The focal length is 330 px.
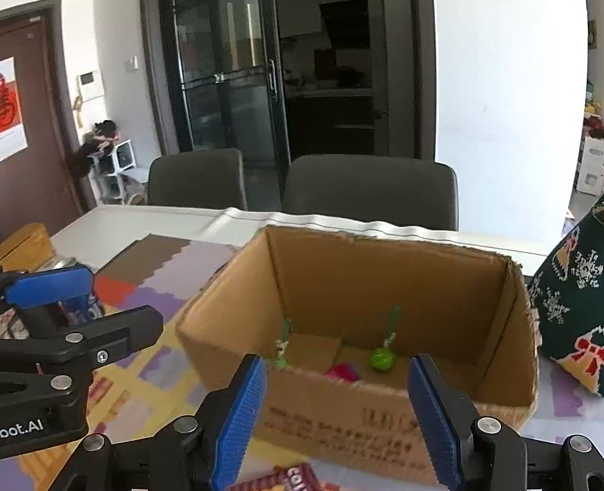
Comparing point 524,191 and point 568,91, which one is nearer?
point 568,91

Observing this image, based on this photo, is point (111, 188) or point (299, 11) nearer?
point (111, 188)

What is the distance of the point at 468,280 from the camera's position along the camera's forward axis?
9.94 inches

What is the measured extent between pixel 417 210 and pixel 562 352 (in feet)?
1.343

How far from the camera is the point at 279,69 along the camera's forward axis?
4.638 feet

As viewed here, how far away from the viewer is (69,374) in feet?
0.279

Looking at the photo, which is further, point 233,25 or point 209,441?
point 233,25

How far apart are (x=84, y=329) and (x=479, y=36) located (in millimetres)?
1322

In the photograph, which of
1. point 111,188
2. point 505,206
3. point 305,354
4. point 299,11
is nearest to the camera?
point 305,354

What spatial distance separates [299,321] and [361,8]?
11.170ft

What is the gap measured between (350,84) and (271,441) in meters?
3.451

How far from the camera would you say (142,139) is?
187.6 cm

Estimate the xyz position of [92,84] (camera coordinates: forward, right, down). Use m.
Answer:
(1.743, -1.458, -1.119)

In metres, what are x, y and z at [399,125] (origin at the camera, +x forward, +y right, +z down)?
(1.420, 0.437, -0.562)

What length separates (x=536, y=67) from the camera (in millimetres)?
845

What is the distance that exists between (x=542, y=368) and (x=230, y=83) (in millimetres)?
1761

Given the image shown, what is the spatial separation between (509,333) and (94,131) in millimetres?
2423

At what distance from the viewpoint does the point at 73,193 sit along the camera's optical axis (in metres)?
1.950

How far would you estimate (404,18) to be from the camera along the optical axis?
3.676 ft

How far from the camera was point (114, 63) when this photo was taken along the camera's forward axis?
1.678 meters

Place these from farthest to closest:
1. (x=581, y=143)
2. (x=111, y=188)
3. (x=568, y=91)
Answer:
(x=581, y=143)
(x=111, y=188)
(x=568, y=91)

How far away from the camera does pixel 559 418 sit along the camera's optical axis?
22.4cm

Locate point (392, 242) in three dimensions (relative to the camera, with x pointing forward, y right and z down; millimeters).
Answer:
(270, 76, -3)
